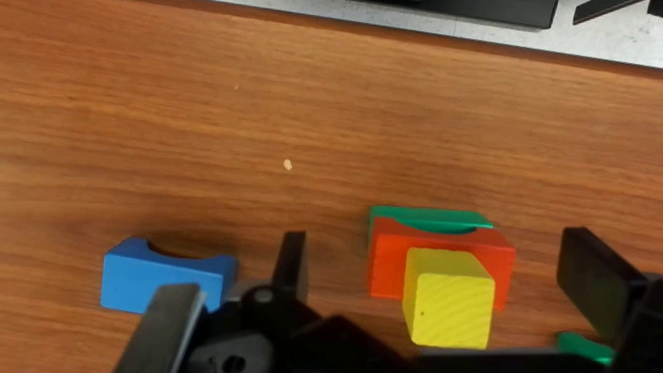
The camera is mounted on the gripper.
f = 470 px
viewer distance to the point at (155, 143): 25.5 cm
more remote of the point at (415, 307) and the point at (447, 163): the point at (447, 163)
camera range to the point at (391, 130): 24.7 cm
